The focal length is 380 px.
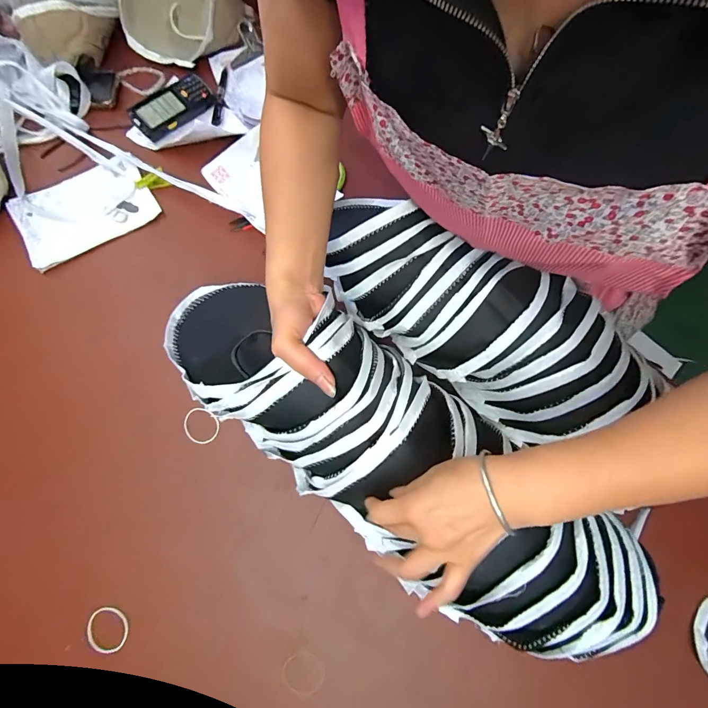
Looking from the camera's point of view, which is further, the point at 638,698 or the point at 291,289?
the point at 638,698

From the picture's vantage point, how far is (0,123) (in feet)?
1.992

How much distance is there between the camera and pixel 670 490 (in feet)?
0.863

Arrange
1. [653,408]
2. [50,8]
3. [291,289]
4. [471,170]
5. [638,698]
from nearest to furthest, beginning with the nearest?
[471,170] → [653,408] → [291,289] → [638,698] → [50,8]

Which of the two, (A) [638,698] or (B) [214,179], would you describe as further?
(B) [214,179]

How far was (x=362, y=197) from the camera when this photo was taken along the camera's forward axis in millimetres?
608

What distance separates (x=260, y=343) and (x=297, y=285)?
0.369 ft

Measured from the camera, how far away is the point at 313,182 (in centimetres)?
39.6

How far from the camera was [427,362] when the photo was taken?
47.0 centimetres

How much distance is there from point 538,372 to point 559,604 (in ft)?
0.726

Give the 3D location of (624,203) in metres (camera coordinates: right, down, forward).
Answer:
(0.154, -0.086, 0.214)

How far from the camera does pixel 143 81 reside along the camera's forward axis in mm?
695

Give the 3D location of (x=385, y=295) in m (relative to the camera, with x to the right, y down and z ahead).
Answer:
(0.038, -0.072, 0.462)

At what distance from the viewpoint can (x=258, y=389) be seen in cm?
37.0

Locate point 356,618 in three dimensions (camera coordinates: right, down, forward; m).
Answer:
(0.003, 0.327, 0.465)

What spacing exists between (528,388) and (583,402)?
0.054m

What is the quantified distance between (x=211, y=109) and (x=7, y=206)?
0.366 metres

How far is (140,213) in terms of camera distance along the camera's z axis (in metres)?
0.619

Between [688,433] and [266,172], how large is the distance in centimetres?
43.9

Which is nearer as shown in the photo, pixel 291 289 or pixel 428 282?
pixel 291 289

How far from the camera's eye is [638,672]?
17.40 inches

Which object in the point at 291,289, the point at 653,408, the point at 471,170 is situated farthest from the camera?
the point at 291,289

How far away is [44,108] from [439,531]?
86.2cm
